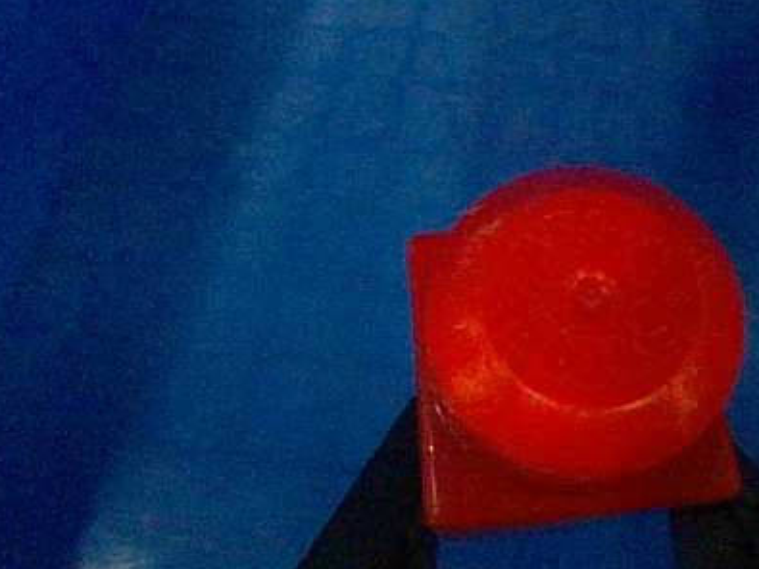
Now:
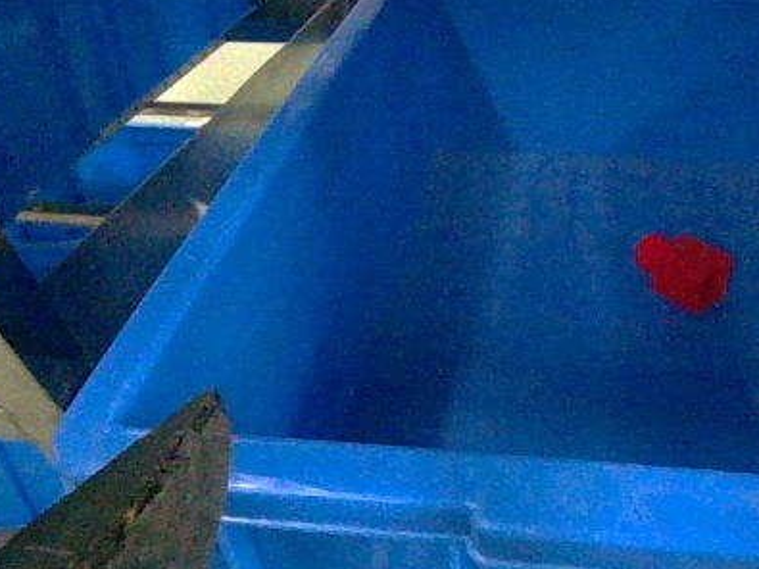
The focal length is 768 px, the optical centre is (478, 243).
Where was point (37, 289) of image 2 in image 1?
out of view
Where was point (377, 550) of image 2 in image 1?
out of view
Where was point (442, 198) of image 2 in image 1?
[175, 33]
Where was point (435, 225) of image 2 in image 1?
[149, 97]
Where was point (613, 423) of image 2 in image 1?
out of view
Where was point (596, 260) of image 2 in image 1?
[431, 182]
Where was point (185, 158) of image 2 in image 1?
out of view
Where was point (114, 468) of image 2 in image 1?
on the gripper
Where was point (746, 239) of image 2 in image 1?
[711, 136]
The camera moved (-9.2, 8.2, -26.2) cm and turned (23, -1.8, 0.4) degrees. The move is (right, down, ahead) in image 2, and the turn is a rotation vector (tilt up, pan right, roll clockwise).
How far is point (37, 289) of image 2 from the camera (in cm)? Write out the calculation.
Match in image 1: out of view, so can't triangulate
Depth by eye ≈ 41.3 cm
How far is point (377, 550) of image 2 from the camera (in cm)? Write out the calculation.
Match in image 1: out of view, so can't triangulate
Depth by eye ≈ 20.6 cm
